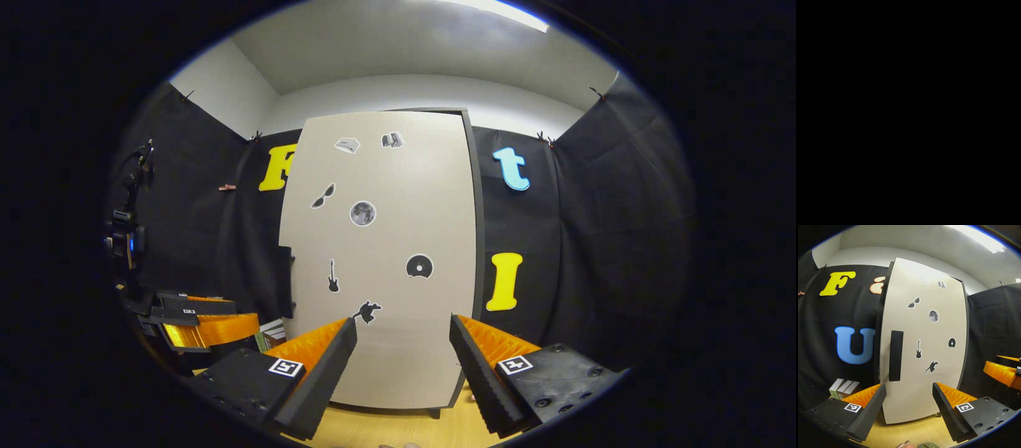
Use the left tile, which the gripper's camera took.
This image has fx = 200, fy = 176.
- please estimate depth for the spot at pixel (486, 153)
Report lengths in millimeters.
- 640 millimeters.
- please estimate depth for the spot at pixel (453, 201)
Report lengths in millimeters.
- 325 millimeters.
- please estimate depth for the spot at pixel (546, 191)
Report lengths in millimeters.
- 621 millimeters.
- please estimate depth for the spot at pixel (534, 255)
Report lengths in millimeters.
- 589 millimeters.
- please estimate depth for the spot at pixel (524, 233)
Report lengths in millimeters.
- 596 millimeters.
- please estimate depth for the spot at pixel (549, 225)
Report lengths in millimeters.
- 604 millimeters.
